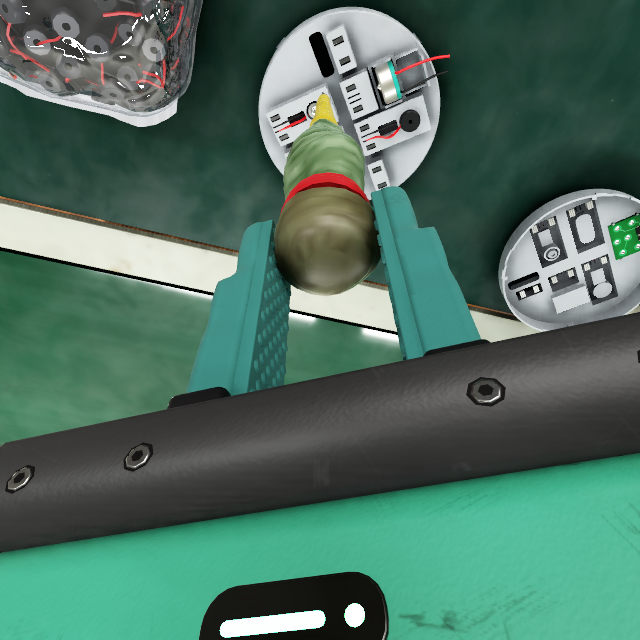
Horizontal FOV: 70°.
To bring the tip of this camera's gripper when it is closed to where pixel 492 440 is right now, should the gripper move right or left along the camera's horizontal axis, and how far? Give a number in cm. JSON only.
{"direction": "right", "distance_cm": 1.7}

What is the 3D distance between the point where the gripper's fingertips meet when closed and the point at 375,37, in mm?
213

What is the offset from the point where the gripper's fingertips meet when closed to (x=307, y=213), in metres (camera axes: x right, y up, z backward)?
(-0.006, 0.000, 0.025)

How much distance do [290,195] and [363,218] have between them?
2.8 centimetres

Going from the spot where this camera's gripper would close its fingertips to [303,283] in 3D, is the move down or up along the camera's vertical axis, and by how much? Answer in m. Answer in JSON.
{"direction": "down", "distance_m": 0.018}

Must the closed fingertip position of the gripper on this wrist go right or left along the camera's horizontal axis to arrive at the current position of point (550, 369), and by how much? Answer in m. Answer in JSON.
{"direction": "right", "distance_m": 0.027}

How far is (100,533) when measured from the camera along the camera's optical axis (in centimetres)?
6.1

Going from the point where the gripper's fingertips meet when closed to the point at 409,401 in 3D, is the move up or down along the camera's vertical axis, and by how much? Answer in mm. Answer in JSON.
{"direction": "down", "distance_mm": 40}

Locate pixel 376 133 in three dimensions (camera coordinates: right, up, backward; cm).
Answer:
(4.0, 13.2, -32.2)

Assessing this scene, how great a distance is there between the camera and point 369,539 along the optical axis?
48 millimetres

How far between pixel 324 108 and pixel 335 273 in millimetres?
148

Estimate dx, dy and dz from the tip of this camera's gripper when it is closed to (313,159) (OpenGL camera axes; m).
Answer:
(-0.005, 0.027, -0.009)

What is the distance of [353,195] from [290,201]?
1.9cm

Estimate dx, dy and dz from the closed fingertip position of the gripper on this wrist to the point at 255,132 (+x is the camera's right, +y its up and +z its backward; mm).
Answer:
(-52, 114, -197)

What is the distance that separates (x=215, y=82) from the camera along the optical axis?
0.326 meters

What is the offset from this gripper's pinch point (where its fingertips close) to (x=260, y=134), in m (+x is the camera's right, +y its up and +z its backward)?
(-0.048, 0.113, -0.198)

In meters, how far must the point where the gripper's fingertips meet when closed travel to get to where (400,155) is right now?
0.220

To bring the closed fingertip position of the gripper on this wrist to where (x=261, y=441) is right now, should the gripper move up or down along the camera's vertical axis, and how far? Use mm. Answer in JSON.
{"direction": "down", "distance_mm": 46}

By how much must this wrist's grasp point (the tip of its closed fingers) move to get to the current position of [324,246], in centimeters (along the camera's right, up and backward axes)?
(-0.2, -0.9, 2.5)

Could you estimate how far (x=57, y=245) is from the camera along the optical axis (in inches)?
15.92
